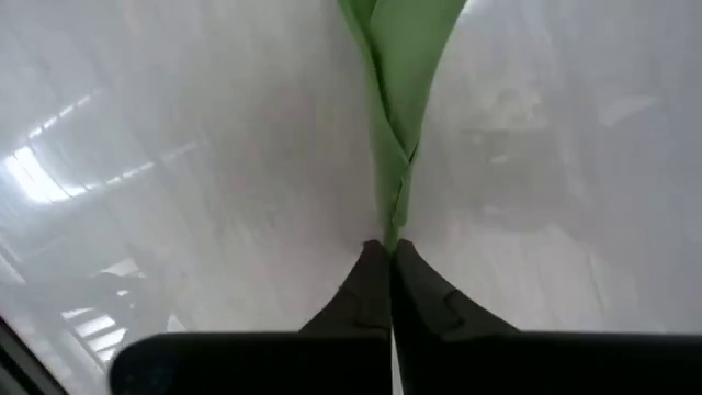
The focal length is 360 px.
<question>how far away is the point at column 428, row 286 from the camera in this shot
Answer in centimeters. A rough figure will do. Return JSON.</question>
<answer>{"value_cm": 7}</answer>
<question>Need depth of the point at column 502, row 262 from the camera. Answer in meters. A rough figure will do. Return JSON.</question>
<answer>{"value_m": 0.12}</answer>
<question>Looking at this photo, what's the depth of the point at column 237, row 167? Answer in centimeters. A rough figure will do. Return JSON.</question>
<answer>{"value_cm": 11}</answer>
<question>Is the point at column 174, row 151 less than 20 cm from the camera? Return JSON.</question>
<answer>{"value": true}</answer>
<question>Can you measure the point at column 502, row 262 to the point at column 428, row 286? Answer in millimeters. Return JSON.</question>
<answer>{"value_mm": 53}</answer>
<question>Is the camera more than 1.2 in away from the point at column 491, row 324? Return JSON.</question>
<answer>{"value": true}</answer>
